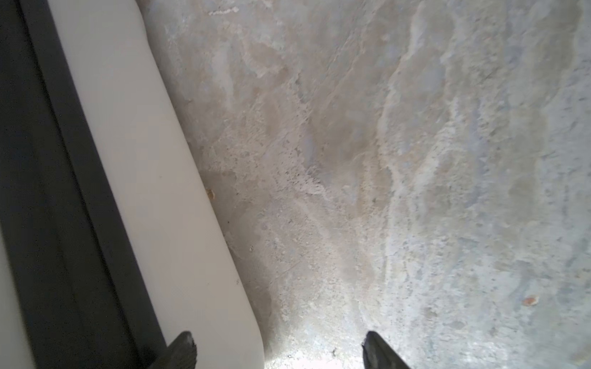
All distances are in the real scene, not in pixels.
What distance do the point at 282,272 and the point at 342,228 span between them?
0.174 ft

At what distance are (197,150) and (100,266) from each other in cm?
13.2

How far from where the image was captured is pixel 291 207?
0.550 ft

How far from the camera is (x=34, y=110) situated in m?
0.075

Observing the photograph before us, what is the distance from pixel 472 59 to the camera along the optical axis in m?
0.136

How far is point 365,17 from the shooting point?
153mm

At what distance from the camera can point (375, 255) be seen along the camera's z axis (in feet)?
0.490

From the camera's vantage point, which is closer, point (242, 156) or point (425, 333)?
point (425, 333)

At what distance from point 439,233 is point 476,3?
108mm

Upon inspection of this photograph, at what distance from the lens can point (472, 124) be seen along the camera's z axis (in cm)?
13.5

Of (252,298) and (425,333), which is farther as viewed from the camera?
(252,298)

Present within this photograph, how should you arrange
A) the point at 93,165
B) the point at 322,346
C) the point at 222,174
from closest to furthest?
the point at 93,165 < the point at 322,346 < the point at 222,174

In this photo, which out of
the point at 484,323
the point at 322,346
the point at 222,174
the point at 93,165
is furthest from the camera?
the point at 222,174

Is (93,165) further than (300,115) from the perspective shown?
No

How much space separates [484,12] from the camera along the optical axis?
13.5cm

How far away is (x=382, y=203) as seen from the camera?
0.487 ft

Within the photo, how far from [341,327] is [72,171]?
163mm

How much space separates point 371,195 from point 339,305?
0.070 m

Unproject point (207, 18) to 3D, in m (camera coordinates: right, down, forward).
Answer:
(-0.069, -0.119, 0.192)

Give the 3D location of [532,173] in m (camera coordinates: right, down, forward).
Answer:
(0.112, -0.004, 0.127)

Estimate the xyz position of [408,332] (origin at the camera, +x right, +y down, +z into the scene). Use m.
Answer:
(0.066, 0.083, 0.142)

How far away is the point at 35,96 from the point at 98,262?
2.24 inches

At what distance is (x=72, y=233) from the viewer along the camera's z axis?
0.236 ft
